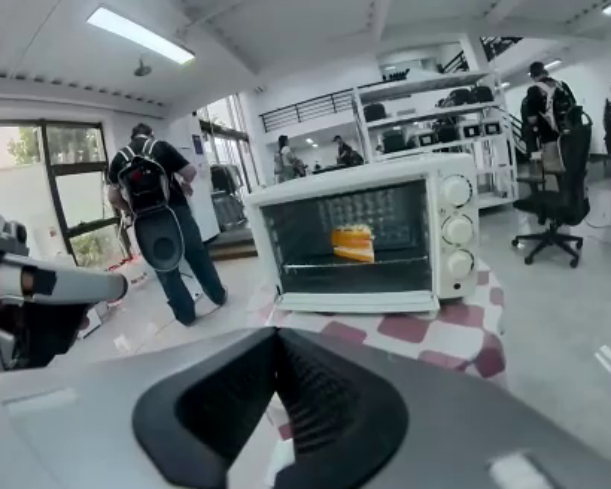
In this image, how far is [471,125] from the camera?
7.768 feet

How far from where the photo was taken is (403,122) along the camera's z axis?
2477 mm

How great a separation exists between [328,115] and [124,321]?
4.82 metres

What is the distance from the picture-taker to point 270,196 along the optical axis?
0.42 metres

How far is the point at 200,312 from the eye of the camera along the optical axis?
1.93m

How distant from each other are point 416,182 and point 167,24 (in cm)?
259.0

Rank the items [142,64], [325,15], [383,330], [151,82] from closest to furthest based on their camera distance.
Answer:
1. [383,330]
2. [142,64]
3. [325,15]
4. [151,82]

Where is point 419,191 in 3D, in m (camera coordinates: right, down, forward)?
(0.209, -0.092, 0.386)

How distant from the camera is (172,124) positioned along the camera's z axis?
3386 millimetres

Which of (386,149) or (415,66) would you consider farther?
(415,66)

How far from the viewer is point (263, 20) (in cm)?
178.7

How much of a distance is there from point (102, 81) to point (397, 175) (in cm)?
360.5

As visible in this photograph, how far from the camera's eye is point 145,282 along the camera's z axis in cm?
255.9

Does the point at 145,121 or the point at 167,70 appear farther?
the point at 145,121

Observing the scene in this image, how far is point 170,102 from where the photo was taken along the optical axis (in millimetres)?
3022

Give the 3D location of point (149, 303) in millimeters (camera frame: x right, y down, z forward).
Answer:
(-1642, 677, 2077)

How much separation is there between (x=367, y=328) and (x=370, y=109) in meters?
2.77

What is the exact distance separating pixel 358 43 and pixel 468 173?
11.732 feet

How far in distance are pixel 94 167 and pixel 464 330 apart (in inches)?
152.00

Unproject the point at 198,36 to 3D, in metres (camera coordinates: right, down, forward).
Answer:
(-1.093, -2.195, 1.627)

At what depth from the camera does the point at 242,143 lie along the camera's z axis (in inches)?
180.84

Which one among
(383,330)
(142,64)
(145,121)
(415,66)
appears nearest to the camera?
(383,330)

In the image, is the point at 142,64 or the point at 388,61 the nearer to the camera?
the point at 142,64
